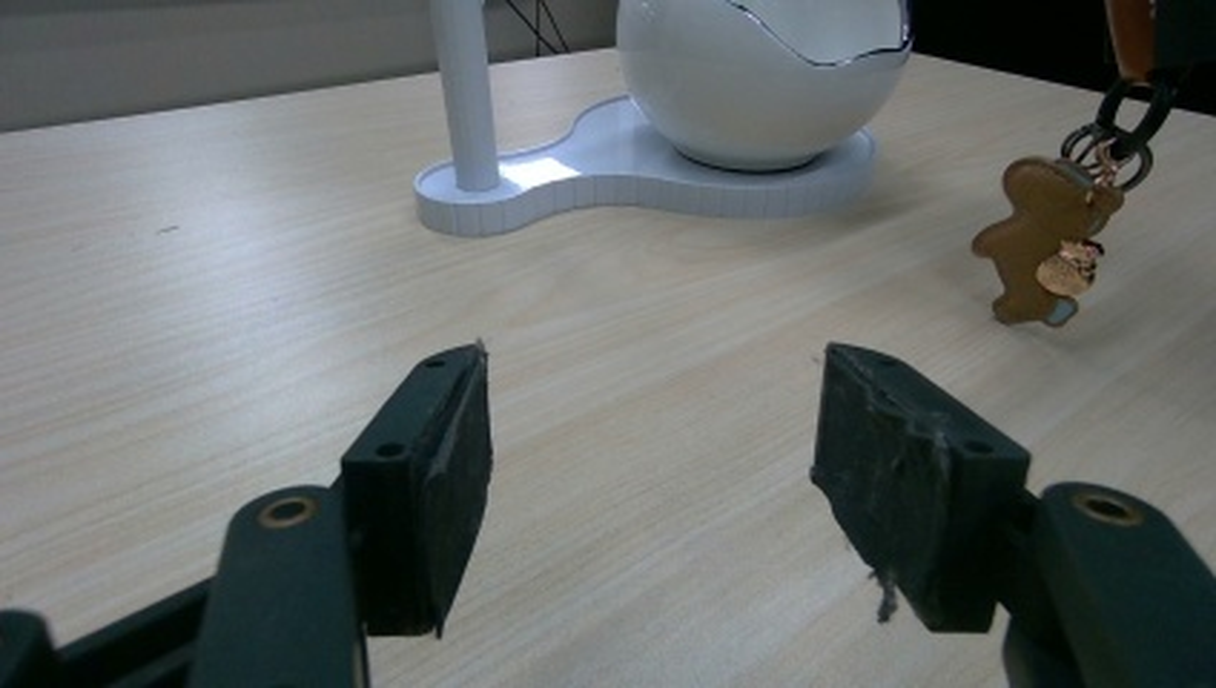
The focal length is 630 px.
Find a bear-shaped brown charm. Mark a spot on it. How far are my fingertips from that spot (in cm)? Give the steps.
Where the fingertips would meet: pixel (661, 385), depth ≈ 11.4 cm
Bear-shaped brown charm: pixel (1065, 207), depth ≈ 19.4 cm
Ahead = object depth − fingertip depth = 19.4 − 11.4 = 8.0 cm
Right of the fingertips ≈ 13.4 cm
Down from the fingertips ≈ -5.0 cm
Straight-line distance = √(ahead² + right² + down²) = √(8.0² + 13.4² + (-5.0)²) = 16.4 cm
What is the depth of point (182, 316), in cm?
22.2
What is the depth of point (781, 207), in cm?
29.0
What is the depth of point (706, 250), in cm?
26.6
